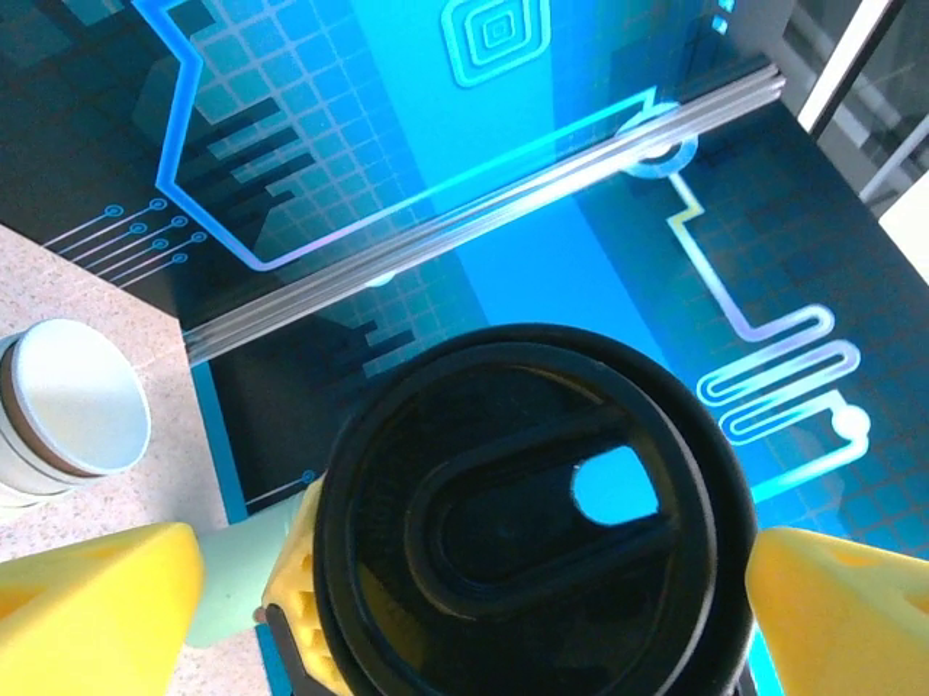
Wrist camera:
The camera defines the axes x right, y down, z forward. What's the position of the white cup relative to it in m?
(-0.199, 0.033, 0.279)
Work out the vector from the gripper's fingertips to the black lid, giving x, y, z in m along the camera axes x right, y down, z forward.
(0.012, -0.007, 0.011)
